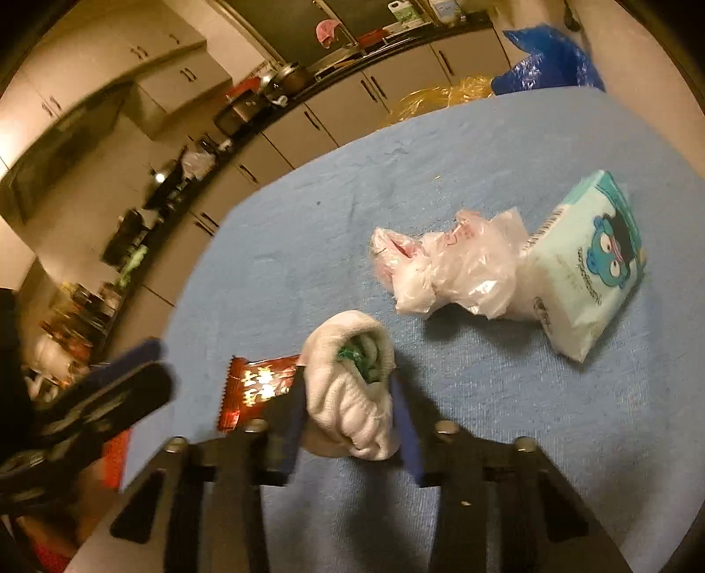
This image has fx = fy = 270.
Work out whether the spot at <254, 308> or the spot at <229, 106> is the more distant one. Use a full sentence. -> Looking at the spot at <254, 308> and the spot at <229, 106>, the one further back is the spot at <229, 106>.
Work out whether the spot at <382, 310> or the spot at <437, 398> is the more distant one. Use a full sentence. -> Looking at the spot at <382, 310> and the spot at <437, 398>, the one further back is the spot at <382, 310>.
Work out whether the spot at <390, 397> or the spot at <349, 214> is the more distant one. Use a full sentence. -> Looking at the spot at <390, 397> and the spot at <349, 214>, the one further back is the spot at <349, 214>.
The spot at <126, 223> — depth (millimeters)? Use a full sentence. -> Seen from the camera, the spot at <126, 223> lies at a depth of 820 mm.
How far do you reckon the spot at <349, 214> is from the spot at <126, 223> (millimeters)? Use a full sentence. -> distance from the spot at <349, 214> to the spot at <126, 223> is roughly 1129 mm
